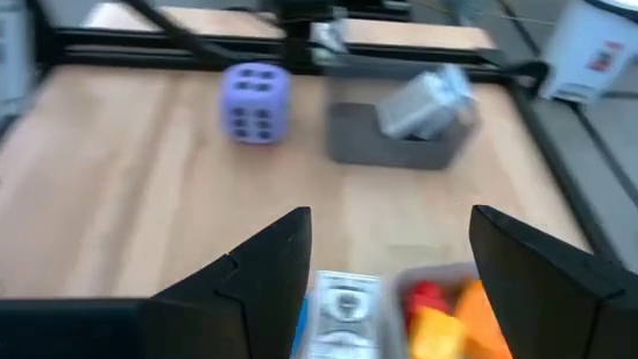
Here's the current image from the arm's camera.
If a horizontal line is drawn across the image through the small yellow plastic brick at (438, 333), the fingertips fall above it.
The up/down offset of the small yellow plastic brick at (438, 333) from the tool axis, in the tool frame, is 178 mm down.
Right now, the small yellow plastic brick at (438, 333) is 228 mm from the gripper tips.
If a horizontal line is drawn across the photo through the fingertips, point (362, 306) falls below it.
